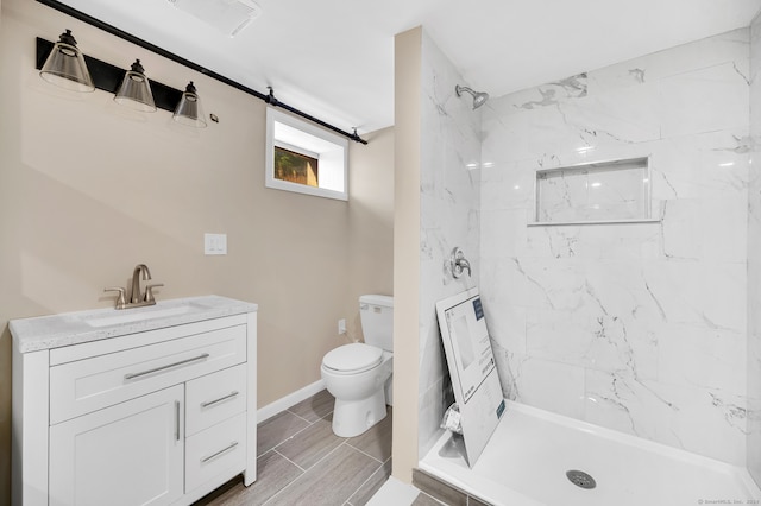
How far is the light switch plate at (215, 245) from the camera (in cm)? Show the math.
Opposite edges: (203, 244), (227, 244)
True span: about 14.8 cm
Span in pixels = 227 - 203 = 24 px
Focal length: about 310 px
Distance = focal length * true span / span in pixels = 310 * 14.8 / 24 = 191.2 cm
